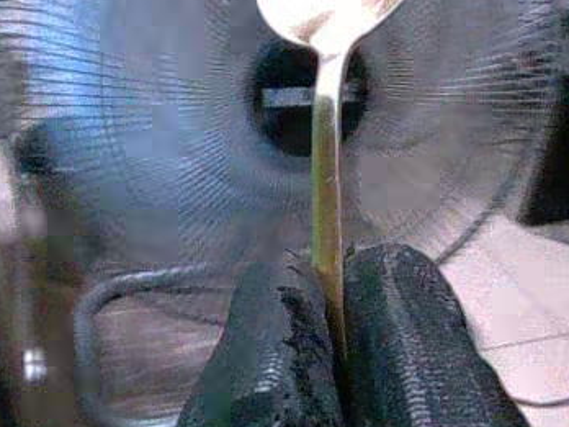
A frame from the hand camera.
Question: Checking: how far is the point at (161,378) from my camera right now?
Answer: I'd estimate 587 mm.

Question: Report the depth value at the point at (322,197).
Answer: Maybe 106 mm.

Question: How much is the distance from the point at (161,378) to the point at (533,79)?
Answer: They're about 401 mm apart.

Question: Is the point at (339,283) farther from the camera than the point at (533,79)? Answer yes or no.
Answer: No

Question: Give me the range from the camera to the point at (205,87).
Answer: 457 mm.

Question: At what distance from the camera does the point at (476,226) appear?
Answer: Its depth is about 555 mm.

